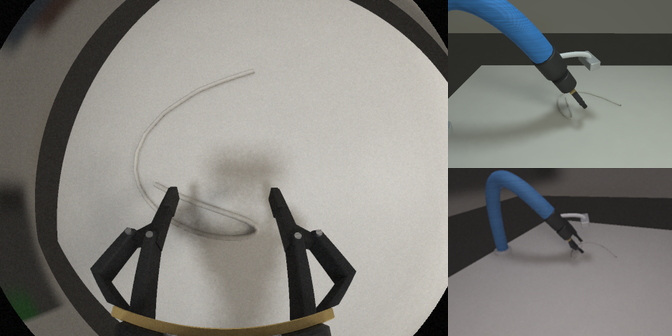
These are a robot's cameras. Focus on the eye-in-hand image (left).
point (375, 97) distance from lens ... 5 in
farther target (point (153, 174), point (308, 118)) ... Point (153, 174)
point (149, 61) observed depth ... 9 in
